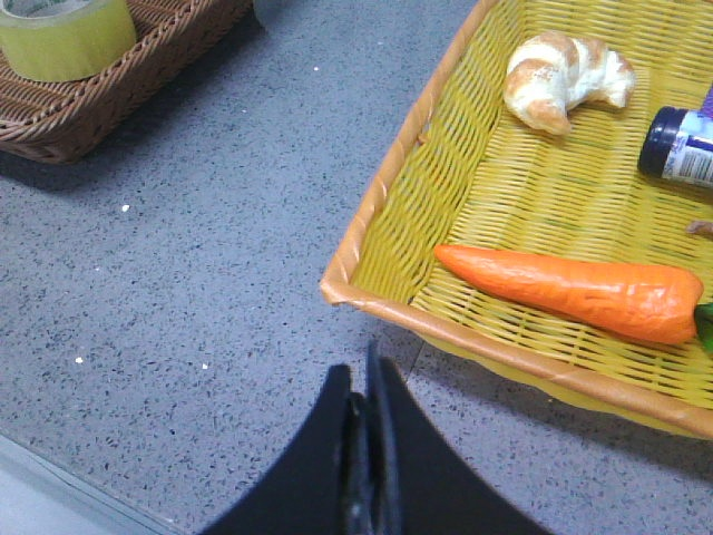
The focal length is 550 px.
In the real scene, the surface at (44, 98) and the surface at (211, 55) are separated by 0.15 m, point to point.
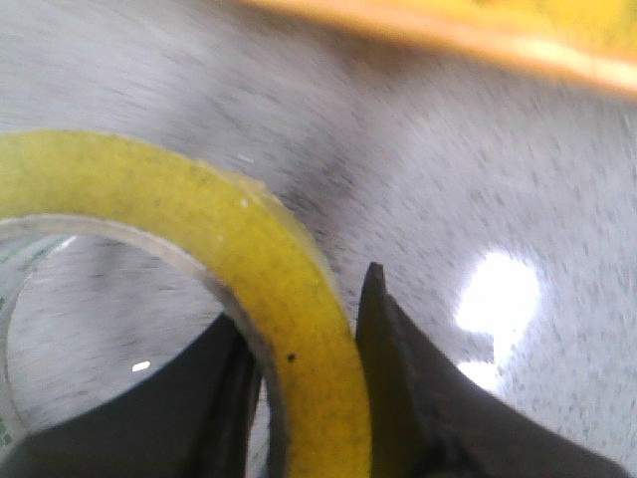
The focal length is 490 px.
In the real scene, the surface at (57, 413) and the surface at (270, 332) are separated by 0.18 m, point to point.
